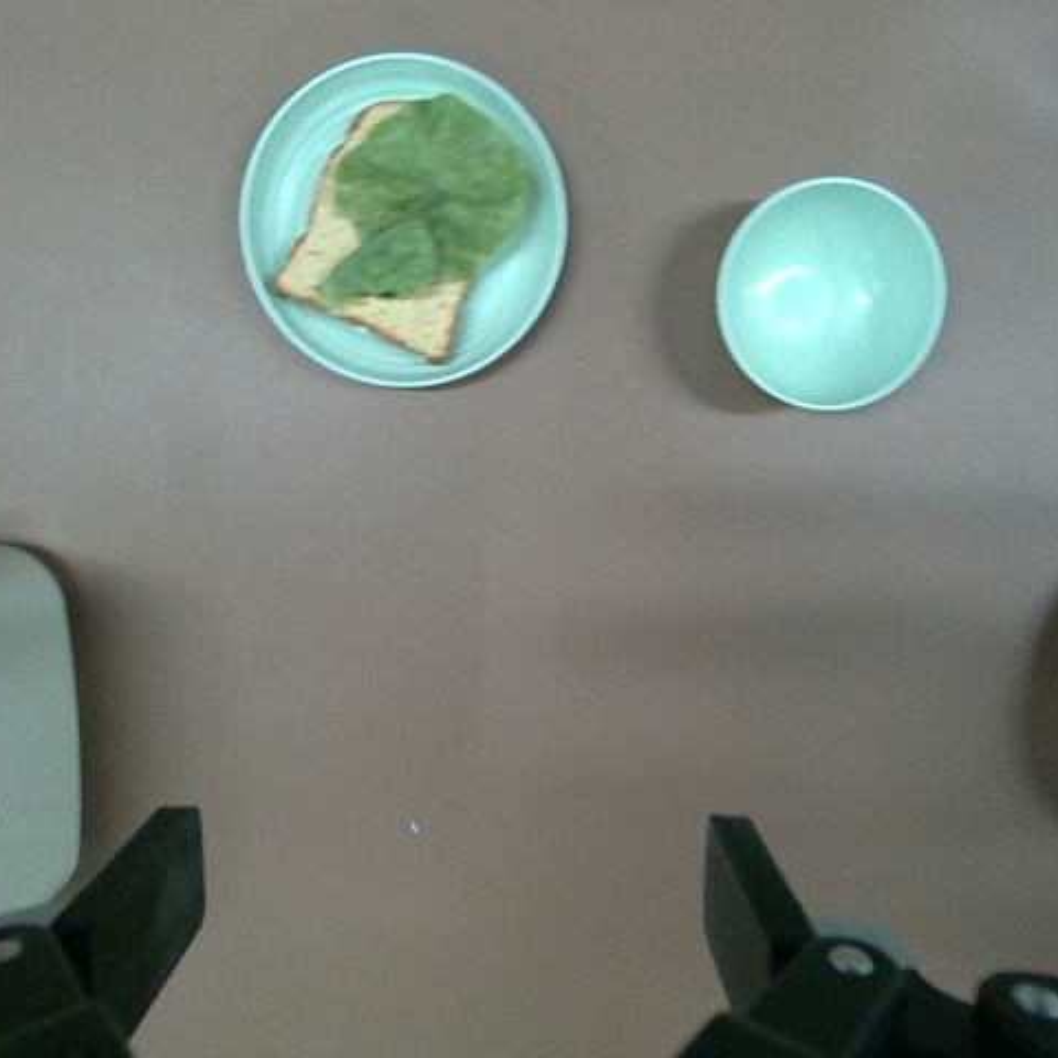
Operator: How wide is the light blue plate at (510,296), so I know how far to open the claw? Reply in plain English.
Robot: Maybe 20.3 cm.
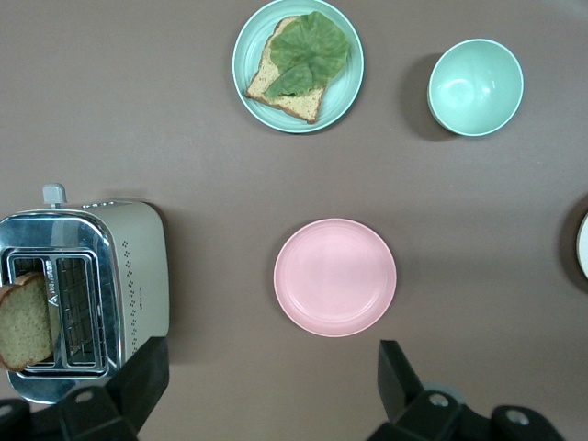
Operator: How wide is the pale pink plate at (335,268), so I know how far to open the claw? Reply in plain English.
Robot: Maybe 19.7 cm.
